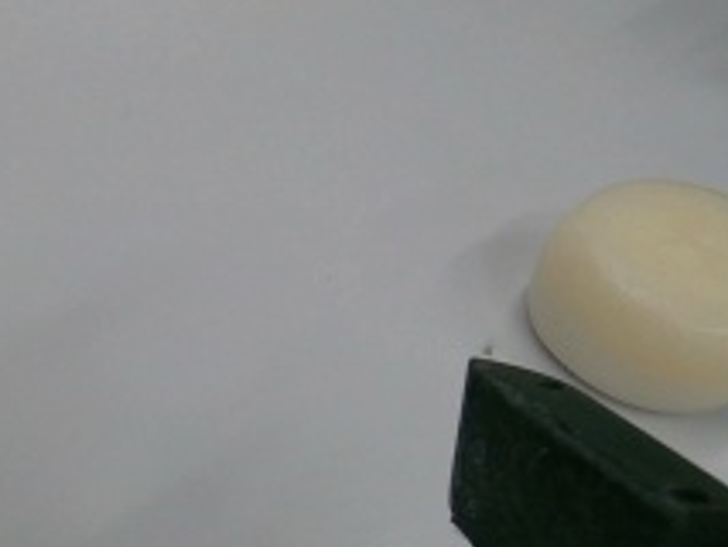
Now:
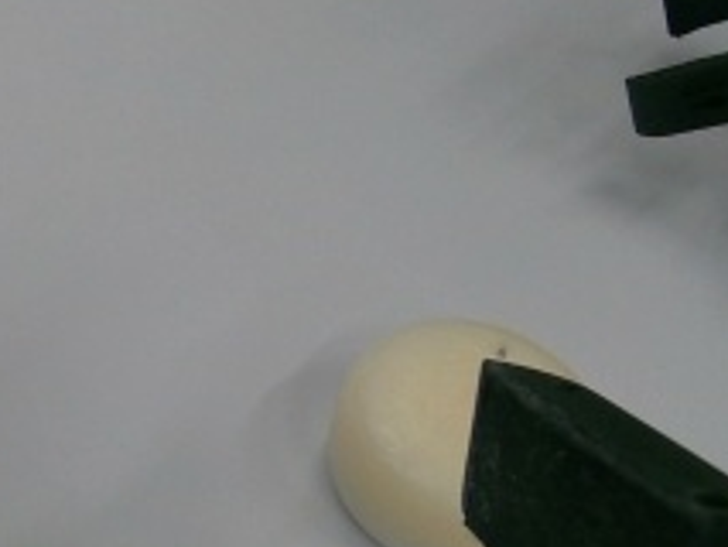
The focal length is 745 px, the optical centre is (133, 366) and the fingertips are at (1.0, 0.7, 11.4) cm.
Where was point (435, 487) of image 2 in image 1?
[663, 307]
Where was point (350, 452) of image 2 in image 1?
[564, 285]
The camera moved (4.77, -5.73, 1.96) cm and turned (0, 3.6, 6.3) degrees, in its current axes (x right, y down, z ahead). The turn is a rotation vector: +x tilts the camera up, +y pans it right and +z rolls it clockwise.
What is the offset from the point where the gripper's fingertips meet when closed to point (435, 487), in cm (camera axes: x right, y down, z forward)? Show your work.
Match in image 1: (663, 307)
Lens distortion: small
With the camera's turn undone = (663, 307) rotated by (0, -3.6, -6.3) degrees = (586, 256)
Shift in y = 256 − 487 = -231 px
Pixels from centre = 256 − 366 = -110 px
Depth = (focal length × move down − pixels from centre × move ahead) ÷ shift = (745 × (-5.73) − (-110) × 1.96) ÷ (-231) = (-4268.85 − (-215.6)) ÷ (-231) = -4053.25 ÷ (-231) = 17.5 cm
Right of the camera = (x − centre x) × depth ÷ focal length = (435 − 133) × 17.5 ÷ 745 = 7.1 cm
Down from the camera = (y − centre y) × depth ÷ focal length = (487 − 366) × 17.5 ÷ 745 = 2.8 cm
Offset = (right, down, depth) − fingertips = (7.1, 2.8, 17.5) − (1.0, 0.7, 11.4) = (6.1, 2.1, 6.1) cm
Would closing now pinch that exact spot? no
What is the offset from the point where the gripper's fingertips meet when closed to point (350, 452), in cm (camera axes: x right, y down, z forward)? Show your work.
Match in image 1: (564, 285)
Lens distortion: small
With the camera's turn undone = (564, 285) rotated by (0, -3.6, -6.3) degrees = (493, 245)
Shift in y = 245 − 452 = -207 px
Pixels from centre = 245 − 366 = -121 px
Depth = (focal length × move down − pixels from centre × move ahead) ÷ shift = (745 × (-5.73) − (-121) × 1.96) ÷ (-207) = (-4268.85 − (-237.16)) ÷ (-207) = -4031.69 ÷ (-207) = 19.5 cm
Right of the camera = (x − centre x) × depth ÷ focal length = (350 − 133) × 19.5 ÷ 745 = 5.7 cm
Down from the camera = (y − centre y) × depth ÷ focal length = (452 − 366) × 19.5 ÷ 745 = 2.3 cm
Offset = (right, down, depth) − fingertips = (5.7, 2.3, 19.5) − (1.0, 0.7, 11.4) = (4.7, 1.6, 8.1) cm
Would closing now pinch that exact spot? no
